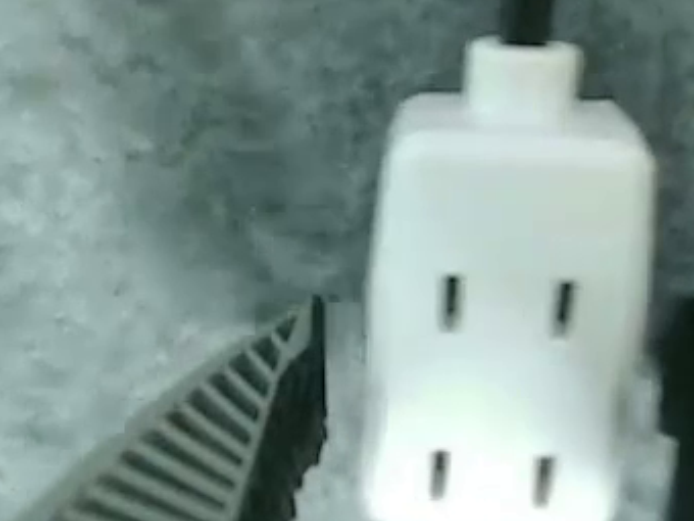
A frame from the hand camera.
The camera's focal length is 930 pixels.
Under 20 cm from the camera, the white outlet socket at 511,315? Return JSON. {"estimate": true}
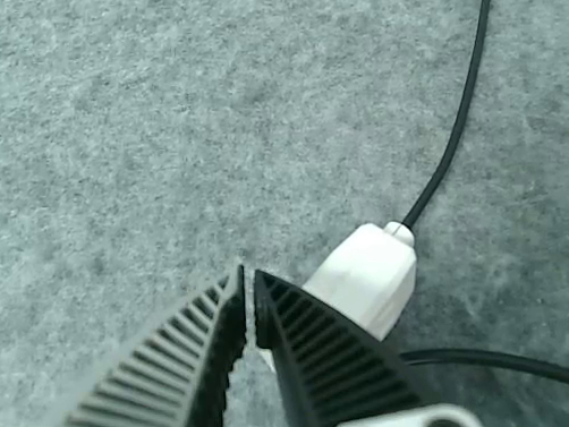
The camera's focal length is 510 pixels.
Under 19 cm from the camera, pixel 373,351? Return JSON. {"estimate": true}
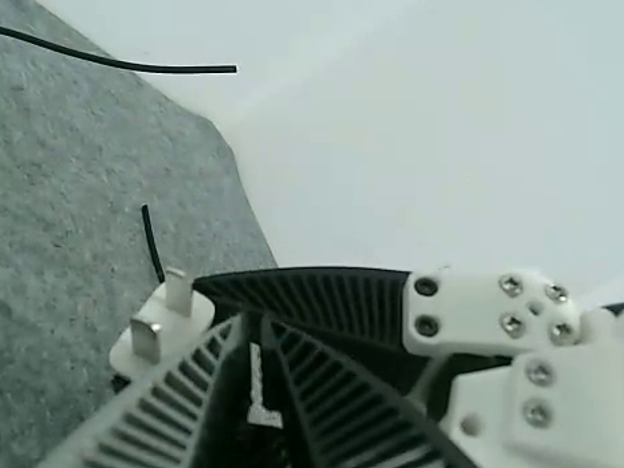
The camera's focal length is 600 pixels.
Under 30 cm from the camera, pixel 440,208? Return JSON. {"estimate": false}
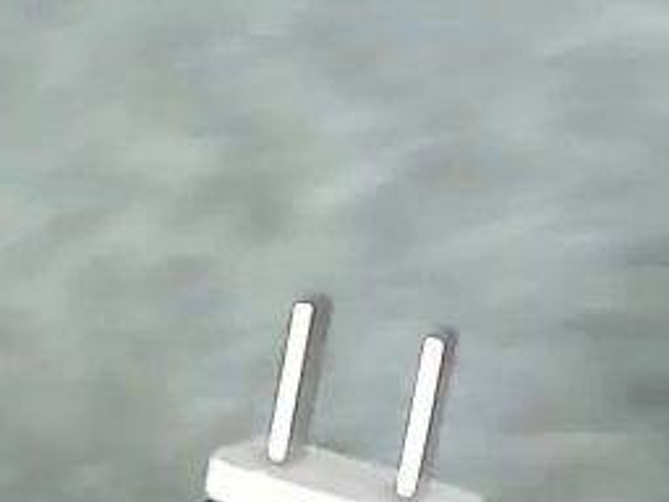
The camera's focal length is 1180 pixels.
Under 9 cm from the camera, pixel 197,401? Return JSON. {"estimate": false}
